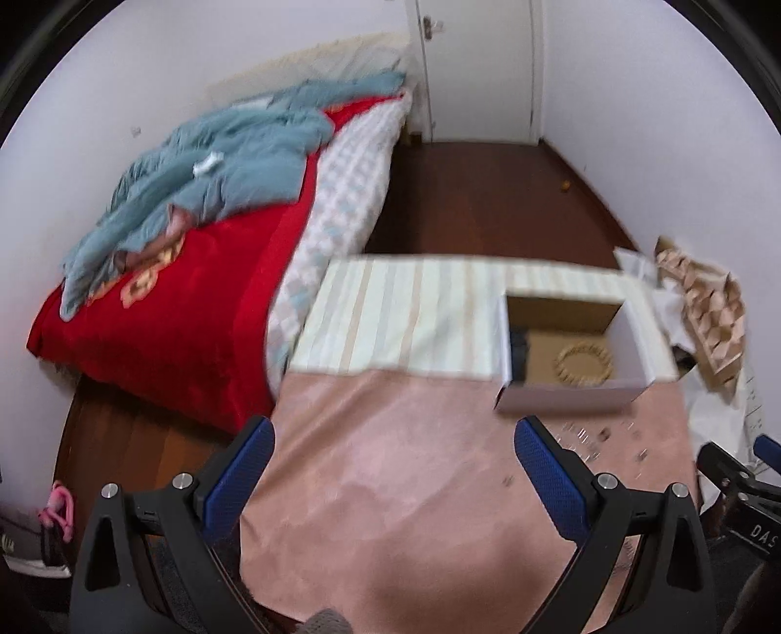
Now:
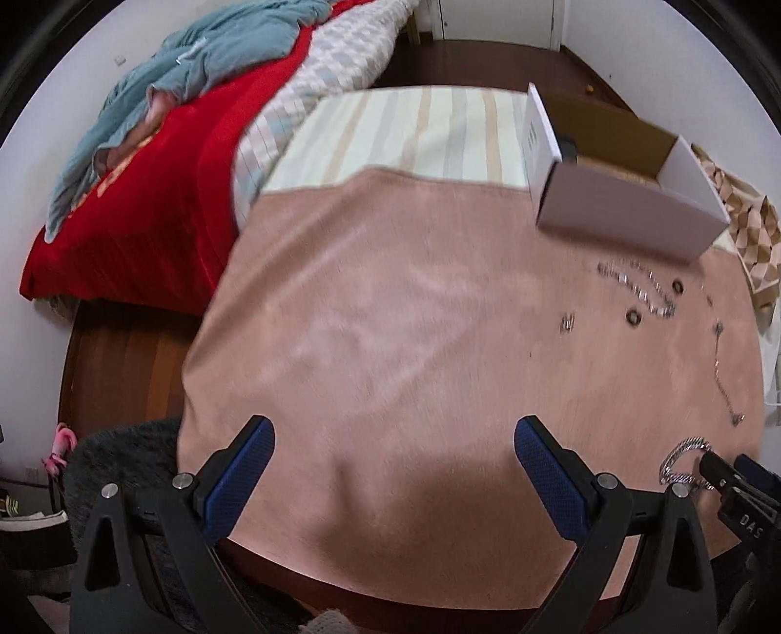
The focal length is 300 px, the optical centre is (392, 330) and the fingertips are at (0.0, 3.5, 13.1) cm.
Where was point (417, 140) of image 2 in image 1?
[411, 335]
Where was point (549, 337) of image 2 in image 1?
[496, 490]
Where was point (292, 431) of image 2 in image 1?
[331, 548]
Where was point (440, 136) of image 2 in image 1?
[429, 330]
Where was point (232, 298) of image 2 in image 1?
[281, 460]
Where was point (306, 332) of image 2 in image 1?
[338, 486]
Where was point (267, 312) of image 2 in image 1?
[309, 473]
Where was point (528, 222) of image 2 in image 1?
[488, 409]
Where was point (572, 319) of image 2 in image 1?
[512, 478]
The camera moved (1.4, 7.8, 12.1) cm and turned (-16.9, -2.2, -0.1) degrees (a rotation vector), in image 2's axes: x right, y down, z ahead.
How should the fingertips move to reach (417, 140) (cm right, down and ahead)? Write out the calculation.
Same point in image 1: (411, 335)
Lens distortion: too large to triangulate
Estimated depth ~ 24.4 cm
Right of the camera ~ 2.3 cm
Down from the camera ~ -18.2 cm
Offset = (right, down, depth) - fingertips = (2.3, -18.2, 24.4) - (0.0, 3.5, 13.1) = (2.3, -21.7, 11.3) cm
Would closing now pinch that exact spot? no
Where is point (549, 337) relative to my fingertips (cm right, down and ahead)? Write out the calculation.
Same point in image 1: (496, 490)
Lens distortion: too large to triangulate
Estimated depth ~ 17.9 cm
Right of the camera ~ 10.4 cm
Down from the camera ~ 0.4 cm
Offset = (right, down, depth) - fingertips = (10.4, 0.4, 17.9) - (0.0, 3.5, 13.1) = (10.4, -3.1, 4.8) cm
Would closing now pinch that exact spot? no
